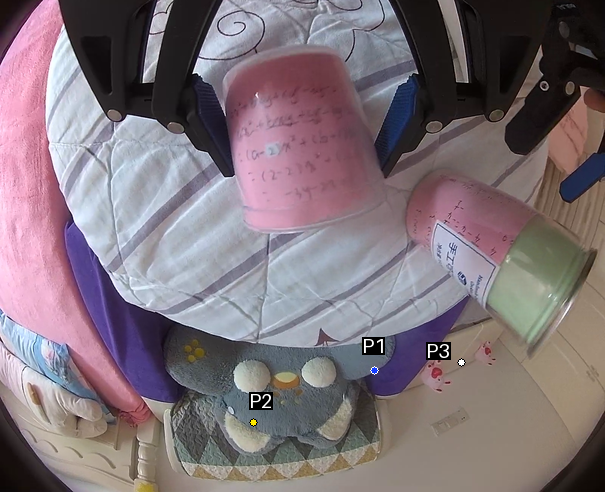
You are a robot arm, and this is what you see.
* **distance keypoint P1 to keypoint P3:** 893 millimeters
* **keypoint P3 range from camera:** 990 millimeters
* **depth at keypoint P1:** 581 millimeters
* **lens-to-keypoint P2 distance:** 449 millimeters
